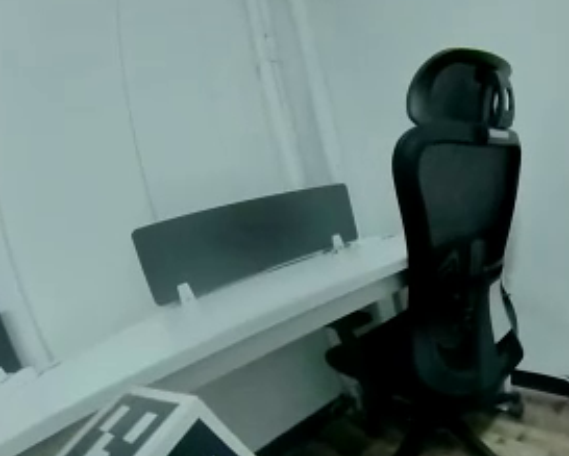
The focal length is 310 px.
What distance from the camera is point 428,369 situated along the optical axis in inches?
23.92

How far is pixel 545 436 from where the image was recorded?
0.653 m

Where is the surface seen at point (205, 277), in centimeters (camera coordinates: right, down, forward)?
(-25.4, 15.1, 103.8)

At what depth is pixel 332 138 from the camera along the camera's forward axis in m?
1.409

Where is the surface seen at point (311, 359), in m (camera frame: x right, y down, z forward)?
(0.097, 0.561, 1.296)

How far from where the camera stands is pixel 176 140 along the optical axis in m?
1.193

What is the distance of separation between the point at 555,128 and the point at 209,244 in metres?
1.159

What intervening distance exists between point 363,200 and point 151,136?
2.817ft

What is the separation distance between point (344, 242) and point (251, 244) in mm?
393

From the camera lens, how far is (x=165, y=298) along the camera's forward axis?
97.5 centimetres

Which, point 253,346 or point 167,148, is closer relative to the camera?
point 253,346

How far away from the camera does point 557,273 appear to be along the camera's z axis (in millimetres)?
806

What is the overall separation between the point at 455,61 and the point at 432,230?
345 mm

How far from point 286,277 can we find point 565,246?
0.911m

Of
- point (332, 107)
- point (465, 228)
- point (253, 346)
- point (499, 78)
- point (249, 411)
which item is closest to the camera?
point (253, 346)

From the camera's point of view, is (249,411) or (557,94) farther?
(249,411)

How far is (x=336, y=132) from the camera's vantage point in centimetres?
143.2

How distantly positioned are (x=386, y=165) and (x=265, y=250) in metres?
0.594

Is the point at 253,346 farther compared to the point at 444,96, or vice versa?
the point at 444,96

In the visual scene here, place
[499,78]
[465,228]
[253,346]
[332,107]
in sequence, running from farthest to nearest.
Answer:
[332,107], [465,228], [499,78], [253,346]

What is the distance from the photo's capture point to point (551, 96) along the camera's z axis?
2.545 ft

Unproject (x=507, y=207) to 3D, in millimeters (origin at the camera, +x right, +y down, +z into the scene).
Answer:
(601, -94, 749)

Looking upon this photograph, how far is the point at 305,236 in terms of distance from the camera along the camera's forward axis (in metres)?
1.210
